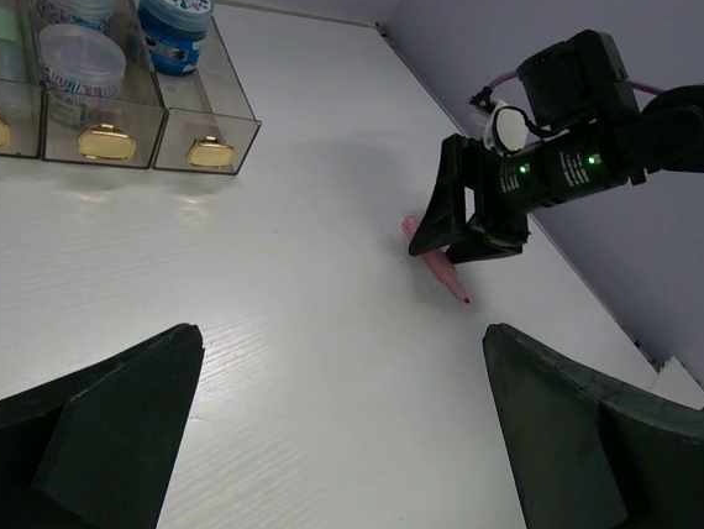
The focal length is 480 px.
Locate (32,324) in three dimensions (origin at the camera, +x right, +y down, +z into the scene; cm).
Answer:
(-19.3, 3.6, 29.2)

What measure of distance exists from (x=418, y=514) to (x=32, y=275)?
308 mm

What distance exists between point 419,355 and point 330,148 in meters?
0.263

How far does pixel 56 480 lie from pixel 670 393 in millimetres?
717

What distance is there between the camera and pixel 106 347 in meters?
0.306

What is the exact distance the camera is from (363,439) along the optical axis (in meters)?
0.357

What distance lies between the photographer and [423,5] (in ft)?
2.763

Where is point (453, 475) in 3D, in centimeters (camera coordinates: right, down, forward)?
(8.1, 16.7, 37.6)

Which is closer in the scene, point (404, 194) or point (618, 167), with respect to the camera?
point (618, 167)

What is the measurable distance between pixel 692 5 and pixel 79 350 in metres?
0.745

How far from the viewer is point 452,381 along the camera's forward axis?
437 mm

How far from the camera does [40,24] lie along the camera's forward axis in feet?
1.384

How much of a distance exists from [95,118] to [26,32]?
0.414 ft

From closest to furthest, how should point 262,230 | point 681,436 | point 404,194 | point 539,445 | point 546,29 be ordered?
point 681,436
point 539,445
point 262,230
point 404,194
point 546,29

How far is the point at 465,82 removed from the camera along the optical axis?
0.817 meters

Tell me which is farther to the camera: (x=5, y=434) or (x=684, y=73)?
(x=684, y=73)

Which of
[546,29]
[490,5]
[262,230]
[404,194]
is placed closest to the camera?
[262,230]

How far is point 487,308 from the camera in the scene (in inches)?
20.80

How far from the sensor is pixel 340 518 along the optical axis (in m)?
0.312

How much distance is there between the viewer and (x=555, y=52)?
1.221ft

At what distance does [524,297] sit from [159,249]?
415 millimetres

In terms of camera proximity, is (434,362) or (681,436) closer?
(681,436)

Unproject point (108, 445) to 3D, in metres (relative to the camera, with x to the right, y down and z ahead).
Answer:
(-0.049, 0.037, 0.096)
